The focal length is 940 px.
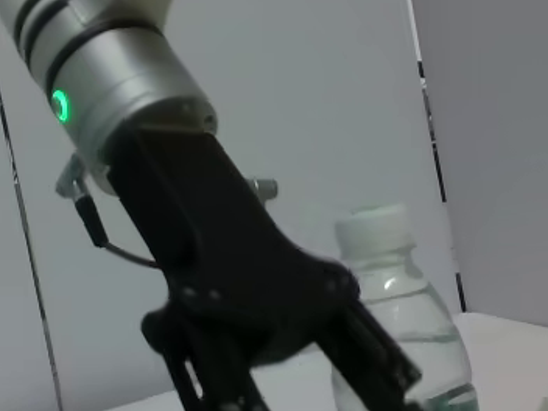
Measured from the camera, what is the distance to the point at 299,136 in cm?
90.0

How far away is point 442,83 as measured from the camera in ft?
2.990

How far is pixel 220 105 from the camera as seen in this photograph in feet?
2.854

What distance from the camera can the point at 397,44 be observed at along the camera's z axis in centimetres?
92.8

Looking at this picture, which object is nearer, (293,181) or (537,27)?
(537,27)

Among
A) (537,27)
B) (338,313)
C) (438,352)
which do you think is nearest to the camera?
(338,313)

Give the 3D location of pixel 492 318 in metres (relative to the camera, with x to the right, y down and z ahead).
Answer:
(0.206, 0.107, 0.918)

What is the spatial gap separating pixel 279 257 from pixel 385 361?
0.179 ft

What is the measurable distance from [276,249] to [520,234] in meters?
0.549

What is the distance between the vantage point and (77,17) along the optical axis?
0.403 metres

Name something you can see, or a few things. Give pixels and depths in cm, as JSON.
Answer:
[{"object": "bottle", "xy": [424, 338], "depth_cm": 40.6}]

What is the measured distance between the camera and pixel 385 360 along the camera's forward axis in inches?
13.95

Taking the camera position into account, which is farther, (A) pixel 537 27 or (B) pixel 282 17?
(B) pixel 282 17

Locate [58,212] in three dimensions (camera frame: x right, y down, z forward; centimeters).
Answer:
(-19.1, 0.6, 82.7)

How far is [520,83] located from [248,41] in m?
0.245

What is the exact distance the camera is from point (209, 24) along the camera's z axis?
0.861 metres

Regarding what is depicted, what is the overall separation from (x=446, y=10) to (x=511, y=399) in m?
0.371

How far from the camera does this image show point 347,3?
2.975 ft
